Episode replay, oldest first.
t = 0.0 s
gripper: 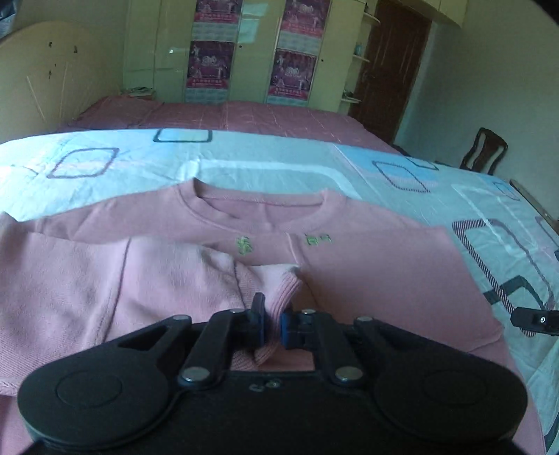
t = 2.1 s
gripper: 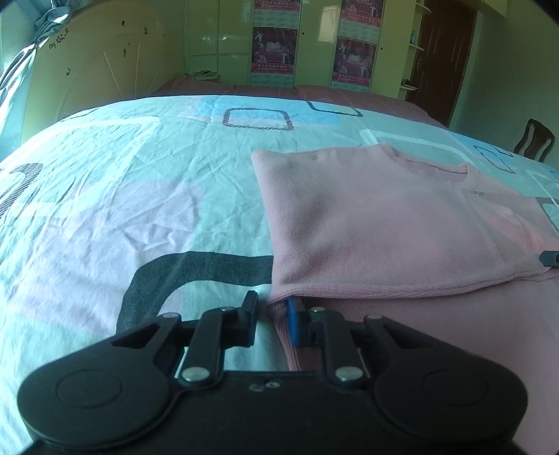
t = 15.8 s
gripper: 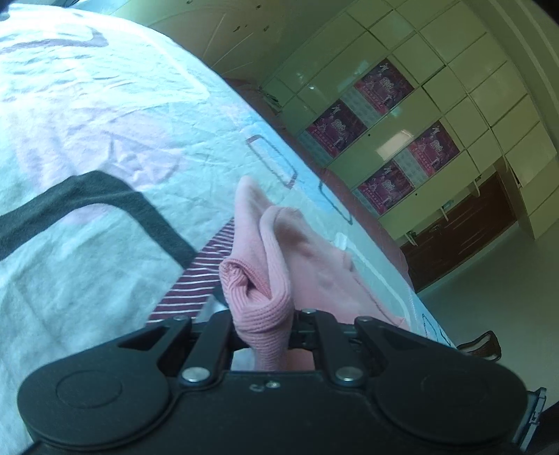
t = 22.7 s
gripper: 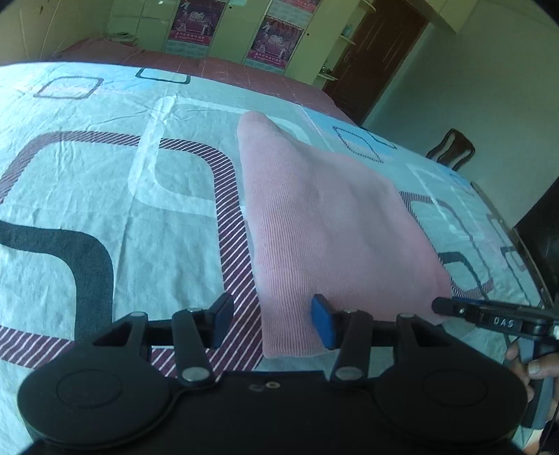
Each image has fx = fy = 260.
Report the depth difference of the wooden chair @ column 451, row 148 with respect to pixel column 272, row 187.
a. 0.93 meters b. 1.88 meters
b
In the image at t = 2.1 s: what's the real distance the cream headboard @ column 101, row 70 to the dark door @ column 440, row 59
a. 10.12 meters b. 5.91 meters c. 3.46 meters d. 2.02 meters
c
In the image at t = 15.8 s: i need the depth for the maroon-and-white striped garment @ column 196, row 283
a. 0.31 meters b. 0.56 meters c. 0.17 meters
c
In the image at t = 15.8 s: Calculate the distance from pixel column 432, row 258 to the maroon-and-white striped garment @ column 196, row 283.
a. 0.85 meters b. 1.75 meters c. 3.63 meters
c
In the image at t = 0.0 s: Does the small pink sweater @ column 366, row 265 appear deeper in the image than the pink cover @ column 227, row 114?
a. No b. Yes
a
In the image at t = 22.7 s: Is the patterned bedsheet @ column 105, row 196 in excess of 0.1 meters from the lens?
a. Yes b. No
a
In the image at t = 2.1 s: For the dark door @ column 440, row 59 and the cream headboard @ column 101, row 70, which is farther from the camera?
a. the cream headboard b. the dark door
b
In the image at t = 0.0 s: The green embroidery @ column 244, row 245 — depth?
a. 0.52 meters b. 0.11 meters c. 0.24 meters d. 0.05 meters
c
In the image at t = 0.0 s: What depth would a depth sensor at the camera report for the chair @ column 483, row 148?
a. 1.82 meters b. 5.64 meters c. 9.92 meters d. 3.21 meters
a
